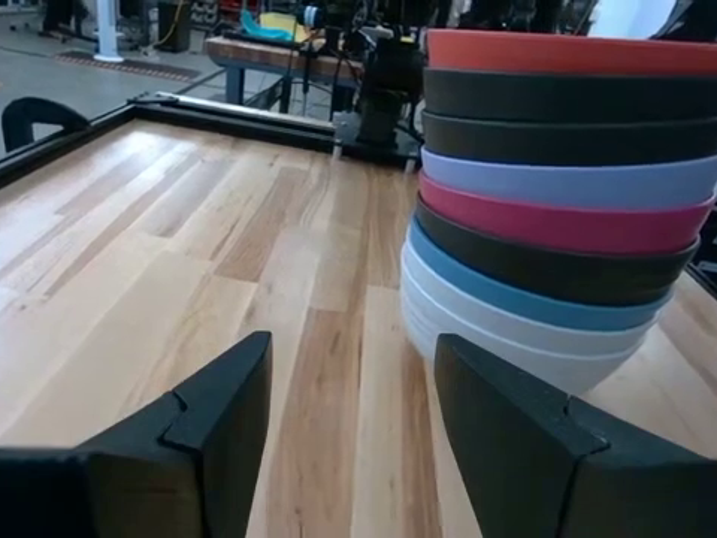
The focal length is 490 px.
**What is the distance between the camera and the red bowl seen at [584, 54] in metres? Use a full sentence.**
The scene depth at the red bowl seen at [584, 54] is 0.191 meters.

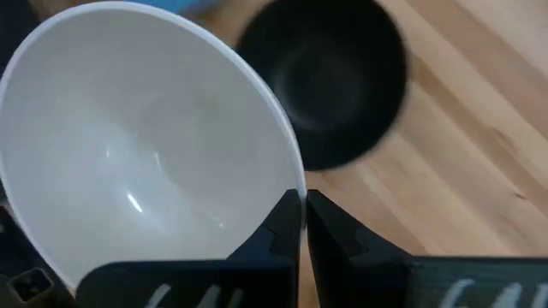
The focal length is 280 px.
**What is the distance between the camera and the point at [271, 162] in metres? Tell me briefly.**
The scene depth at the point at [271, 162] is 0.129 meters.

